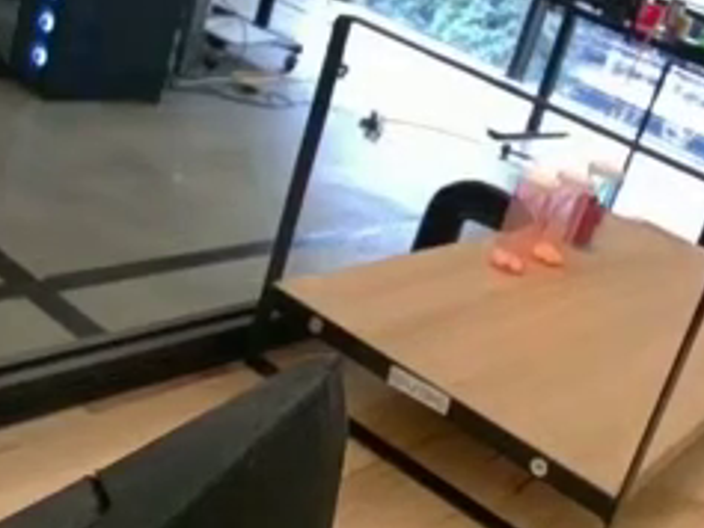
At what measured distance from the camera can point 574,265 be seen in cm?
62.7

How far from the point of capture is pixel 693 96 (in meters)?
3.658

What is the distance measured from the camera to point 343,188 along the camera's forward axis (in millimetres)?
3132

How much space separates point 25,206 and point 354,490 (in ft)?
6.952

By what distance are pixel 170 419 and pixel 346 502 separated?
8.5 centimetres

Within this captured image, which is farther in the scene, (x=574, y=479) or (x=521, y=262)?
(x=521, y=262)

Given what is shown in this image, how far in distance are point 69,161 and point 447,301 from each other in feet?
7.699

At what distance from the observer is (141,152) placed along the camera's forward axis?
2902mm

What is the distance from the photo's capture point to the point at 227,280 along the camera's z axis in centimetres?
232.4

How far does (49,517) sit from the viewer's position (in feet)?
0.246

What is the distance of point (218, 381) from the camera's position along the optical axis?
474mm

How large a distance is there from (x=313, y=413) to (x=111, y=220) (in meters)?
2.418

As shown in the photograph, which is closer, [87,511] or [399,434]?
[87,511]

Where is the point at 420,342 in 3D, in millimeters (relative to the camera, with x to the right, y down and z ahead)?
(34, 38, 470)

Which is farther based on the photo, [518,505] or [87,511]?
[518,505]

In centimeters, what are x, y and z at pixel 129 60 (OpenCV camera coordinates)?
(-69.0, -65.3, 322.9)

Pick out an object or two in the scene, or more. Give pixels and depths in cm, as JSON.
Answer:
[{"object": "shelf", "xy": [559, 354], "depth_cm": 49.5}]

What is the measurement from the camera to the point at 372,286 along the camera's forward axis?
51.5 cm
